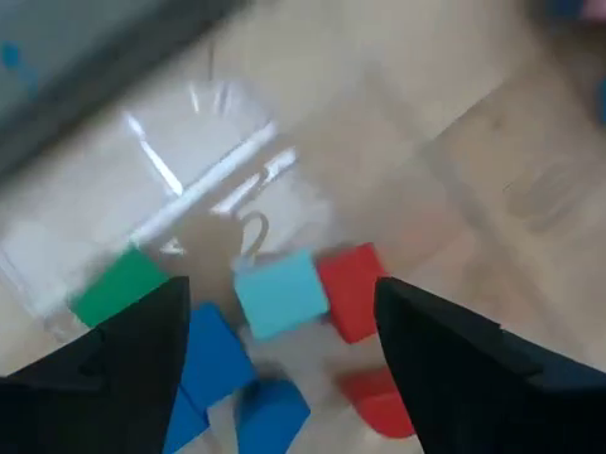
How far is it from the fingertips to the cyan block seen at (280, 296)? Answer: 7.6 centimeters.
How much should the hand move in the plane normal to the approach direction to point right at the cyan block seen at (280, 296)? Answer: Right 0.7 centimeters and down 3.6 centimeters.
